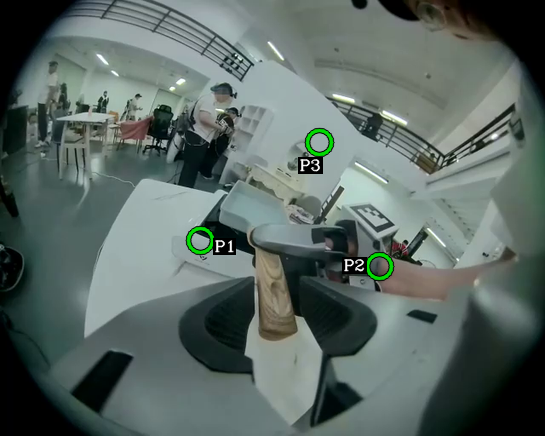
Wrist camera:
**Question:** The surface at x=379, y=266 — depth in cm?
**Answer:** 12 cm

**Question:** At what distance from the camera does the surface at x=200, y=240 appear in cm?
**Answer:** 21 cm

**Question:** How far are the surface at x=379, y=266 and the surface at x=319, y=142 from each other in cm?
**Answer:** 237 cm

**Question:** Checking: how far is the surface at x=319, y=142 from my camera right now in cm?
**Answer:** 196 cm

